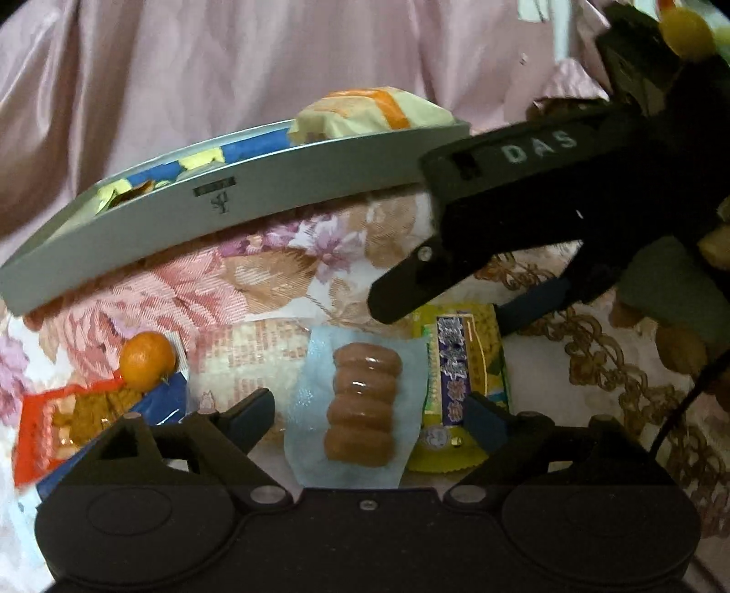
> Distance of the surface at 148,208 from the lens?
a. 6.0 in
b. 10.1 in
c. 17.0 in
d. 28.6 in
a
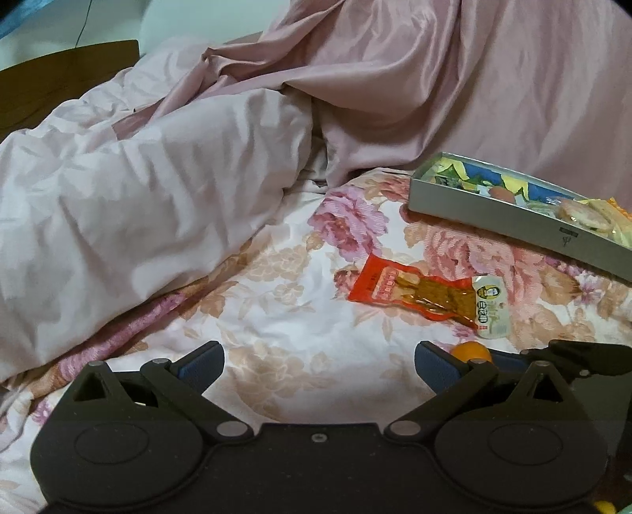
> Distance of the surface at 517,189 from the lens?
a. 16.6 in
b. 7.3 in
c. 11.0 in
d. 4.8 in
a
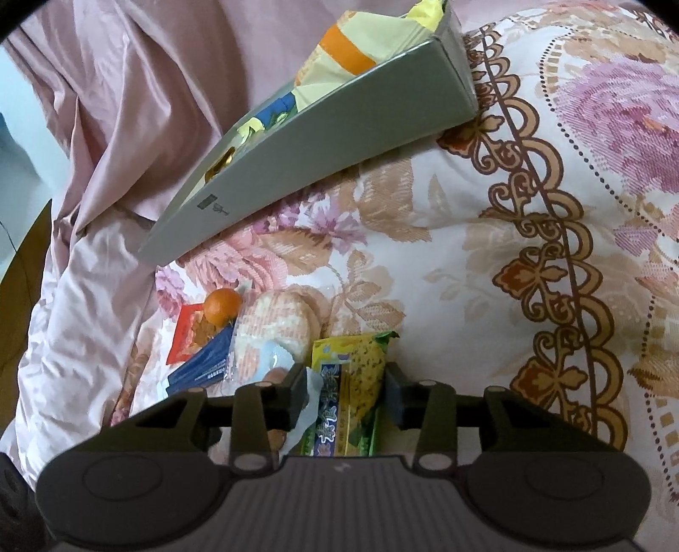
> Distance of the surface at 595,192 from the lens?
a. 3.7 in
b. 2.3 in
a
